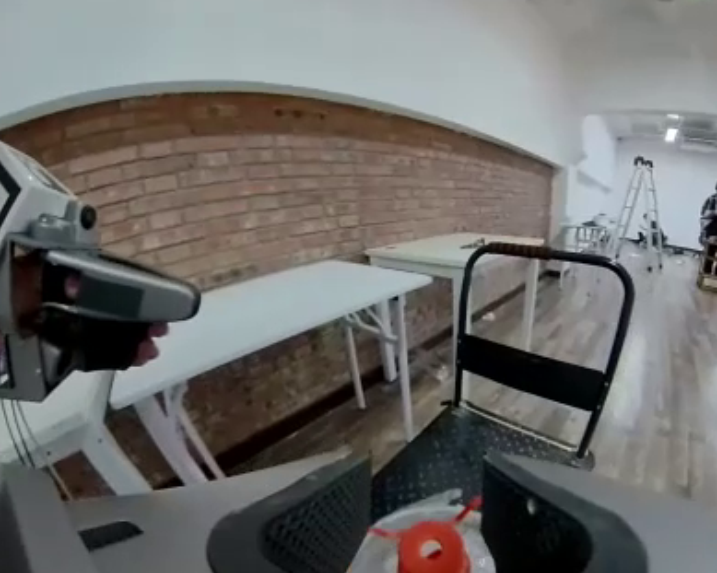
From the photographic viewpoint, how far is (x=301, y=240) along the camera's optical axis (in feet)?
3.848

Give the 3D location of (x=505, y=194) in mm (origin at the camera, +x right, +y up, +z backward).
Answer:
(1206, 815, -2088)

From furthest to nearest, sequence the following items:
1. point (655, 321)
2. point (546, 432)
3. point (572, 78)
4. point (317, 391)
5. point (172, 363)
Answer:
point (572, 78) → point (655, 321) → point (317, 391) → point (546, 432) → point (172, 363)

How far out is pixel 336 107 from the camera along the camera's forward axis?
1.147m

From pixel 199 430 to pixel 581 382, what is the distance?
54.00 inches

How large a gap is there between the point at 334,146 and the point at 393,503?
4.447ft

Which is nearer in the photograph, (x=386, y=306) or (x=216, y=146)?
(x=216, y=146)

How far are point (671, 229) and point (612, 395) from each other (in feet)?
17.535

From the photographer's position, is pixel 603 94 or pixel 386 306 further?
pixel 603 94

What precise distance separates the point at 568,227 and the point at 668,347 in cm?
168.5

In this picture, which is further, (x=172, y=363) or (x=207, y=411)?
(x=207, y=411)

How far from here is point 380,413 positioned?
4.223 ft

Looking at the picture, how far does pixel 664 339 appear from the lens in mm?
1278

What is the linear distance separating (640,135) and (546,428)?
612.7 centimetres

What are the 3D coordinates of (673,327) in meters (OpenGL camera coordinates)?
(2.623, -0.266, -1.387)

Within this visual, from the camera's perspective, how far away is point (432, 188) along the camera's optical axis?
156.8 cm

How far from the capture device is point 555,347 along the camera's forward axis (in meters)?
1.541

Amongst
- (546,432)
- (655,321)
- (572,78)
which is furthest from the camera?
(572,78)

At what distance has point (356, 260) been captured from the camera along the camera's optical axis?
1.349 metres

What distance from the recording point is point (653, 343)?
4.183 ft

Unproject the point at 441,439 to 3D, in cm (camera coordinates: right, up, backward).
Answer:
(27.7, -54.2, -85.4)

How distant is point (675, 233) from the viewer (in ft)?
10.341

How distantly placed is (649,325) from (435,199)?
211.1 cm
